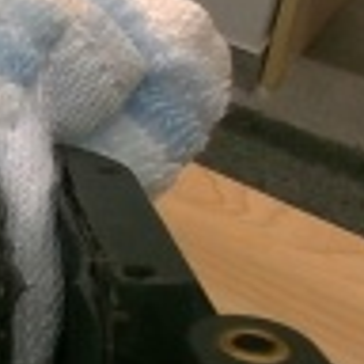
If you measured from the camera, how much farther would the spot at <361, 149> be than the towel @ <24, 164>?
~132.6 centimetres
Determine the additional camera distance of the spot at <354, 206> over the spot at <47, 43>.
~124.9 centimetres
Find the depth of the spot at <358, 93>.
~154.5 centimetres
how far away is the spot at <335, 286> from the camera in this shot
~39.4 centimetres
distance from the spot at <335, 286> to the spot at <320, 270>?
~1.0 centimetres
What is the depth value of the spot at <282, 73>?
~152.4 centimetres
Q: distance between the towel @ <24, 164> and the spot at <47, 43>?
~2.4 centimetres
